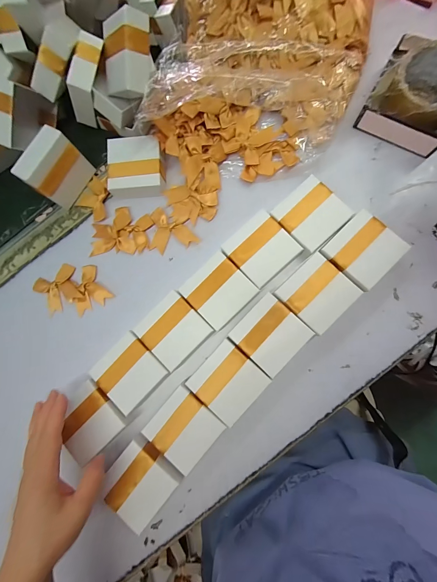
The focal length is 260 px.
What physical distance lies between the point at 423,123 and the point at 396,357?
270mm

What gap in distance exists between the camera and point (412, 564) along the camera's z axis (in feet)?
0.51

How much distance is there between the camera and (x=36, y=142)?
11.61 inches

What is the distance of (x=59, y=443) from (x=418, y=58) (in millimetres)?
572

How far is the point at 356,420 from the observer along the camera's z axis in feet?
1.18

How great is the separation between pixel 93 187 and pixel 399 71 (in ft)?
1.29

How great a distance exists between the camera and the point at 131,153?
13.17 inches

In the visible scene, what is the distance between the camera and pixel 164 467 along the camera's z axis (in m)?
0.29

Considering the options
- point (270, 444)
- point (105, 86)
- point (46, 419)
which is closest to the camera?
point (46, 419)

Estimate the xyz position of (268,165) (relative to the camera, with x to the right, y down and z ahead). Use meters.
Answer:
(0.065, -0.163, 0.337)

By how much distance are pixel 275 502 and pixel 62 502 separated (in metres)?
0.20

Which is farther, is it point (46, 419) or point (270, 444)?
point (270, 444)

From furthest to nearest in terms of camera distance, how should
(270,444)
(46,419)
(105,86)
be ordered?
(105,86)
(270,444)
(46,419)

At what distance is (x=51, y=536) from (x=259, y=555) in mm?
179

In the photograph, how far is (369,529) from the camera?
0.18 meters

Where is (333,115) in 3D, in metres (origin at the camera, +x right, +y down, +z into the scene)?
(0.142, -0.215, 0.320)

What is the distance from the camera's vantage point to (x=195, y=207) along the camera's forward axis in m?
0.34

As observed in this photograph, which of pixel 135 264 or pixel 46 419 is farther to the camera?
pixel 135 264

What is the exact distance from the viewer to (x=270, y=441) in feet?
0.99

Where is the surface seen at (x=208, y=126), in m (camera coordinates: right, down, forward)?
(-0.013, -0.212, 0.336)

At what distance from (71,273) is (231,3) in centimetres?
37.5

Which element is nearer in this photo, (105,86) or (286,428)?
(286,428)

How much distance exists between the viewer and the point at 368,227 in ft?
0.98
